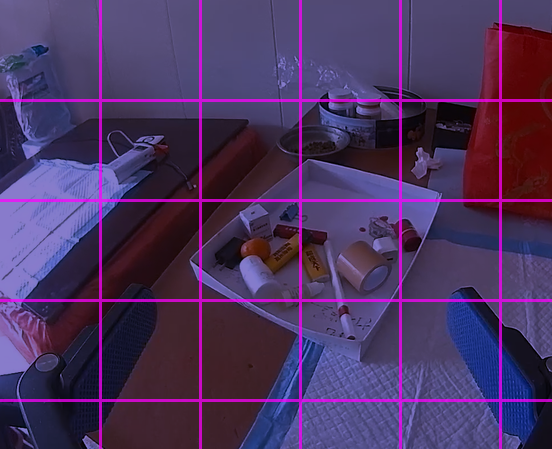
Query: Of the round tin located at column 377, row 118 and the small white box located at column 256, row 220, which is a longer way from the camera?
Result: The round tin.
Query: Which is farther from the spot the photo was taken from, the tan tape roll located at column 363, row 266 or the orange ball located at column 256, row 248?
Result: The orange ball.
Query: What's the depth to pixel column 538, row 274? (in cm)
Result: Around 39.0 centimetres.
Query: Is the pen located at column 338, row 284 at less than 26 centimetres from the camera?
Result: No.
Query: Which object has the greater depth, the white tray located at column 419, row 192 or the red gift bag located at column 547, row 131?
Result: The white tray.
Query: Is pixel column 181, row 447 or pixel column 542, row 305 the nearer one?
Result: Pixel column 181, row 447.
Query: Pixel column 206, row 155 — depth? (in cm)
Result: Around 93.7 centimetres.
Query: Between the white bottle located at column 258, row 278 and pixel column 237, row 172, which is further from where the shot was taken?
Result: Pixel column 237, row 172.
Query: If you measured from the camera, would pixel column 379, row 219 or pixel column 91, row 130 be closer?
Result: Pixel column 379, row 219.
